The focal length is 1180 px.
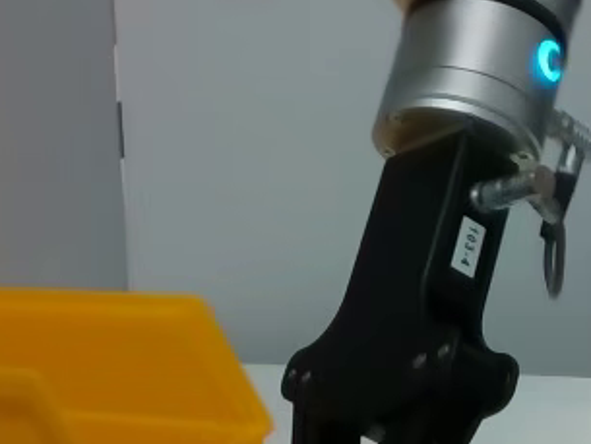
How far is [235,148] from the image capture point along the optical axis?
3.126 feet

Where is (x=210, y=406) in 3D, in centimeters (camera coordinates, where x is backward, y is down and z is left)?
(-55.9, 8.8, 4.1)

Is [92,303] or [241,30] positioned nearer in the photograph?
[92,303]

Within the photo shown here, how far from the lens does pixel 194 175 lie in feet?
3.140

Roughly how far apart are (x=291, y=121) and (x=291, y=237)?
9.4 centimetres

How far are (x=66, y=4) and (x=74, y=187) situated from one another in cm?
13.1

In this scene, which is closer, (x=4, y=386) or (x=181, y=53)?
(x=4, y=386)

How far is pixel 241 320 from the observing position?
970mm

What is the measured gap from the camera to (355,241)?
3.141 ft

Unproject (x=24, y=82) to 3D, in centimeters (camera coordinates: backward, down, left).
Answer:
(-81.2, -9.4, 18.3)

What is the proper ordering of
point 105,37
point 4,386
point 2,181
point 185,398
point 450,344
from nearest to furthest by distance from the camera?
point 450,344
point 4,386
point 185,398
point 2,181
point 105,37

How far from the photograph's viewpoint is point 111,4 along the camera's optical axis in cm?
93.9

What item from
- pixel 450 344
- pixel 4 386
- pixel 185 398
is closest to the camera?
pixel 450 344

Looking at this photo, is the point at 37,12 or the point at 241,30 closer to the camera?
the point at 37,12

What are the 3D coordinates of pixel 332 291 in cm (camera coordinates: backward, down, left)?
(-96.3, 5.7, -3.0)

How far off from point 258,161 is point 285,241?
68mm

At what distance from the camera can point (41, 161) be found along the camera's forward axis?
0.835m

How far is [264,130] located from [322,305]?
15.0 centimetres

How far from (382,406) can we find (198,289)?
0.614 m

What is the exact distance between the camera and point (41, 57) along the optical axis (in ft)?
2.741

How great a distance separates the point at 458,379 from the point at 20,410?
6.87 inches

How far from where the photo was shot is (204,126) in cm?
95.2

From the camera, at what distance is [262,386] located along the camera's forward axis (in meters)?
0.845
